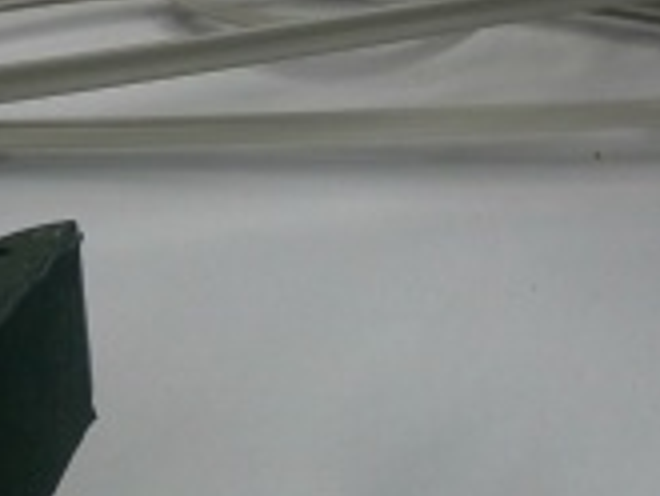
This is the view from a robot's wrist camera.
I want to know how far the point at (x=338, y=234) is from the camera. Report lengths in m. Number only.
0.246
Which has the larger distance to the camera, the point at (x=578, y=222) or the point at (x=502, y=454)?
point at (x=578, y=222)
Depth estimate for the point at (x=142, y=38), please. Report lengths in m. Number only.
0.311
